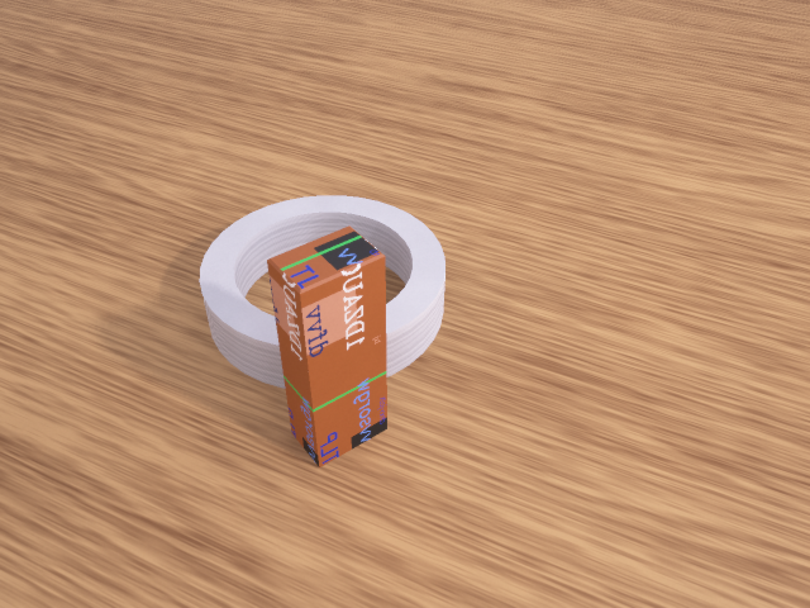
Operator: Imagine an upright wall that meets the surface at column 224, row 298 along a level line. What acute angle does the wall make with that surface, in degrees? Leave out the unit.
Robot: 90
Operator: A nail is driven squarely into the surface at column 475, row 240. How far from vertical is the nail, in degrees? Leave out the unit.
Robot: 0
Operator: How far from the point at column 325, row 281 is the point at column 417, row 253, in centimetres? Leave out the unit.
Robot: 11.1
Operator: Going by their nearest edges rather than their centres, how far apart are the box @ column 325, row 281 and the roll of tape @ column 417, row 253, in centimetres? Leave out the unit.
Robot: 0.6
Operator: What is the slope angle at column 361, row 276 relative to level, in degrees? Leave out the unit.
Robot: 90
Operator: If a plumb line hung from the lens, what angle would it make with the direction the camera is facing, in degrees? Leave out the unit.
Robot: 49
